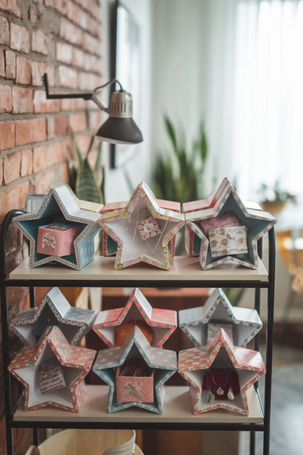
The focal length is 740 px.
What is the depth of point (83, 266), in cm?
182.5
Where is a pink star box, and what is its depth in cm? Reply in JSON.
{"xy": [64, 362], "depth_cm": 187.1}
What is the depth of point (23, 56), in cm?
198.3
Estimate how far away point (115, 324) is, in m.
1.901
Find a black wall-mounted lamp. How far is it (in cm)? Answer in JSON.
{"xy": [116, 112], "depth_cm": 207.0}
